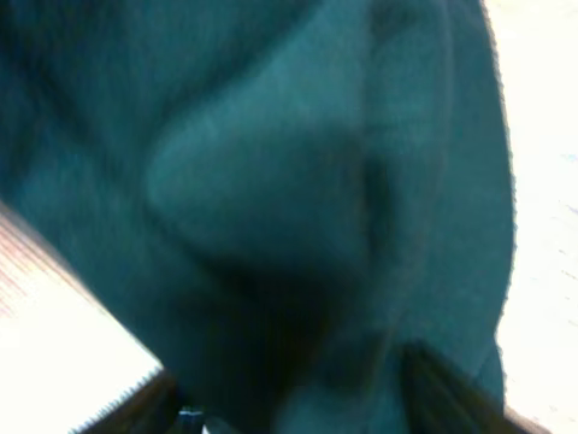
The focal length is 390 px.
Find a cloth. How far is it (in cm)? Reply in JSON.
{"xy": [245, 151], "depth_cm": 17.3}
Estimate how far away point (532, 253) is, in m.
0.192
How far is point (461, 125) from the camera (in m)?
0.194
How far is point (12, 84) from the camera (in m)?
0.201
